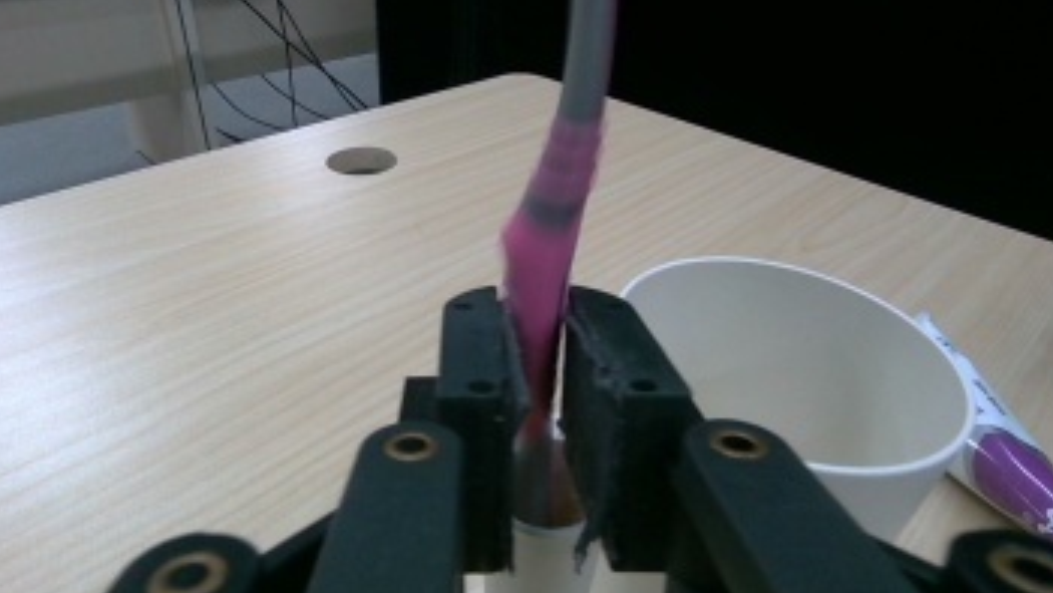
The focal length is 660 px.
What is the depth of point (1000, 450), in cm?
21.5
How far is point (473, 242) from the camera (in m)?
0.37
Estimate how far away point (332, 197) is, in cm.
41.3
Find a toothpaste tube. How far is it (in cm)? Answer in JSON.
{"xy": [1000, 468], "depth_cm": 21.2}
